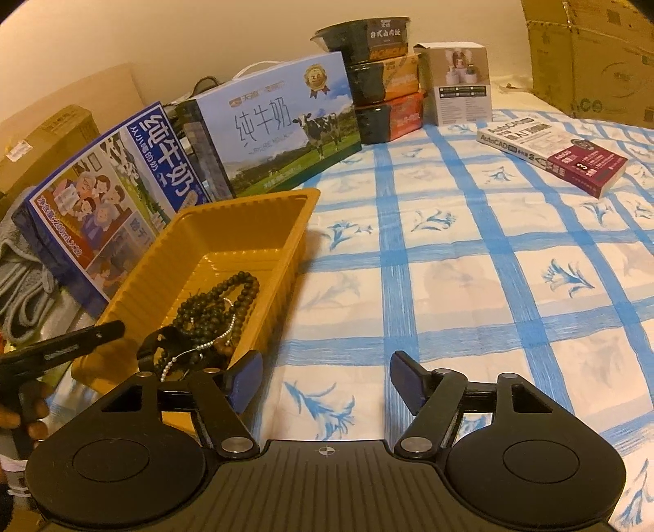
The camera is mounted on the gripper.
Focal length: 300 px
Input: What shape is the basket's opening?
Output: Rectangular with rounded corners
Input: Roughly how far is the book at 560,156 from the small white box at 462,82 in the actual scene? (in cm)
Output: 26.9 cm
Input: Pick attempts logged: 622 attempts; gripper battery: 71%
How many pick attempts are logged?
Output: The log shows 622 pick attempts.
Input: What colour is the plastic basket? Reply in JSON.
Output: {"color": "yellow"}
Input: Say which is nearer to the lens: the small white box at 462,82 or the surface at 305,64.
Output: the surface at 305,64
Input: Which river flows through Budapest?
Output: The Danube
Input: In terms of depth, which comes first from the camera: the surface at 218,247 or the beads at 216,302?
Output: the beads at 216,302
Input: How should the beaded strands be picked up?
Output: Lift them gently and slowly so the strands don't snag or snap.
